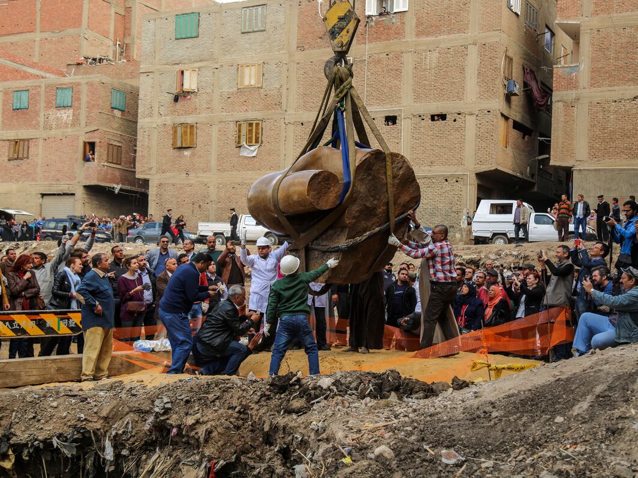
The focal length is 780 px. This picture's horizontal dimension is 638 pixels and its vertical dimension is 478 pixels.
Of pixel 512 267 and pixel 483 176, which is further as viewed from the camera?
pixel 483 176

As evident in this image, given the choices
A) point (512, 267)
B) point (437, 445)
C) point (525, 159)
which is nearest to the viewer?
point (437, 445)

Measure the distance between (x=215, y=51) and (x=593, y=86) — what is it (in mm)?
17965

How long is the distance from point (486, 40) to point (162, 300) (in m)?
24.9

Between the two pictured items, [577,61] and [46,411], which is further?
[577,61]

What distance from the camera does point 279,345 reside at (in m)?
8.77

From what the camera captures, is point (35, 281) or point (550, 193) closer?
point (35, 281)

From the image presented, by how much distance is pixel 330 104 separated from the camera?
9.80 meters

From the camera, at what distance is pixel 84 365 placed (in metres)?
9.77

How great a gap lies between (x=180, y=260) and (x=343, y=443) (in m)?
6.06

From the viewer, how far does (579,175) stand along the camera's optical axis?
29067mm

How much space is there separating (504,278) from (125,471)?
29.2 feet

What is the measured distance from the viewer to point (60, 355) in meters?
10.4

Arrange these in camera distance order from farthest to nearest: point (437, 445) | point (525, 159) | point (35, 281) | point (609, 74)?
point (525, 159), point (609, 74), point (35, 281), point (437, 445)

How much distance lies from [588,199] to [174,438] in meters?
24.1

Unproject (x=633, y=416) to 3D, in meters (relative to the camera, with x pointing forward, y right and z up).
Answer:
(5.52, 2.25, -1.27)

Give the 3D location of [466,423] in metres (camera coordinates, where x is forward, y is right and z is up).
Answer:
(6.10, 1.16, -1.45)

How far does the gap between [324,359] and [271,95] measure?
2720cm

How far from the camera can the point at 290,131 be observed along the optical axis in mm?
35963

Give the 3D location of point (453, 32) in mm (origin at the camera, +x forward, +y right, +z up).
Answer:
(32010, 5563, 8542)

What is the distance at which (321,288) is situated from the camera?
10743 millimetres

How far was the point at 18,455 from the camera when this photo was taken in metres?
8.41

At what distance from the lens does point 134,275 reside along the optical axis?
1206cm
